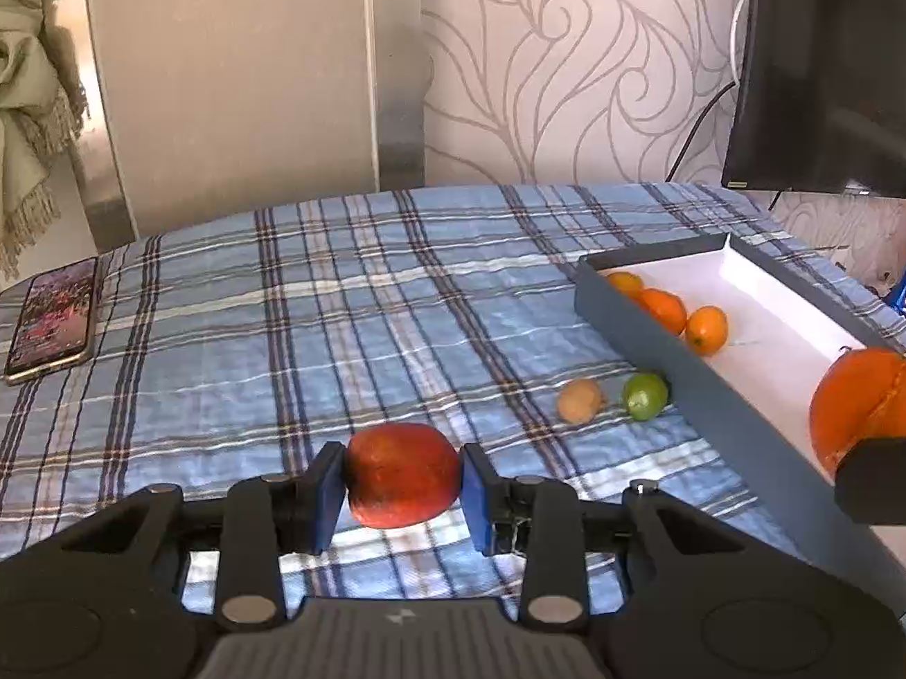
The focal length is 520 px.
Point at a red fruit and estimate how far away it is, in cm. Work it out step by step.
Location: (402, 475)
Edges: (399, 422), (409, 526)
Span in pixels = √((409 − 399)² + (526 − 422)²) = 104 px
Physical span ≈ 2.8 cm
Depth = focal length × physical span / span in pixels = 520 × 2.8 / 104 = 14.0 cm
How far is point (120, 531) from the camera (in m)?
0.079
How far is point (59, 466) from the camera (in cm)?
24.7
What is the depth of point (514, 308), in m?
0.361
